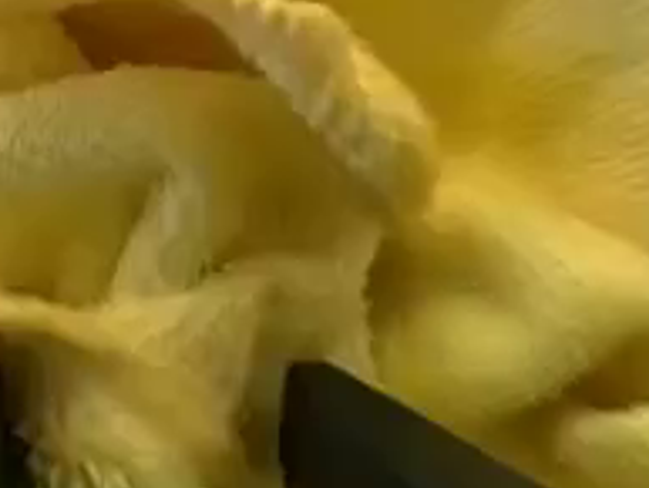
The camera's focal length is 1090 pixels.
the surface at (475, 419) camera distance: 11.7 cm
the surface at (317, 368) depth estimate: 10.4 cm
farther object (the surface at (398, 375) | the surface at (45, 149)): The surface at (398, 375)
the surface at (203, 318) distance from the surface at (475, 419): 3.3 cm
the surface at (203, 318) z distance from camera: 9.9 cm
